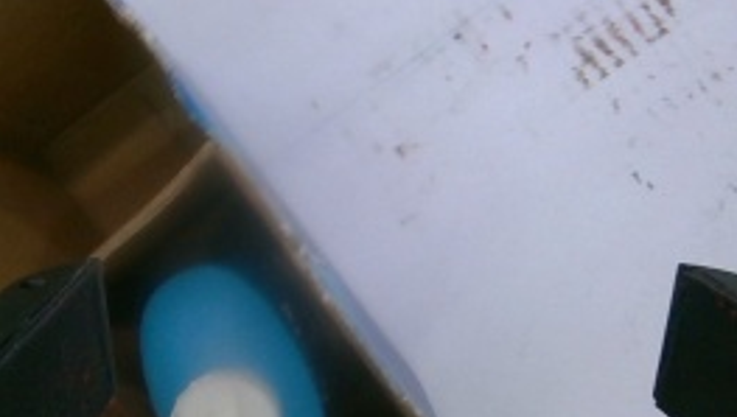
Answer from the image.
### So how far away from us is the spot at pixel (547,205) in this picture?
0.378 m

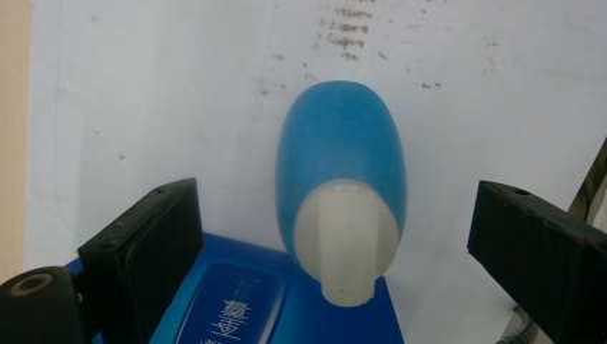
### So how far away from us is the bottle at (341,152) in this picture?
0.109 m

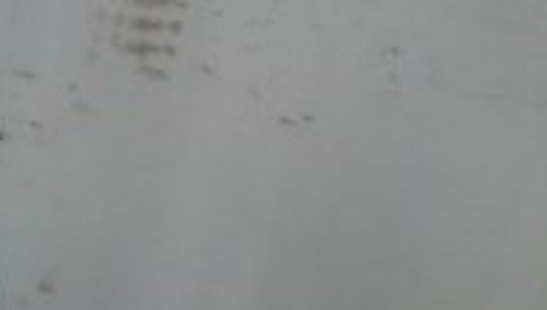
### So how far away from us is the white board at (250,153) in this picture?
0.313 m

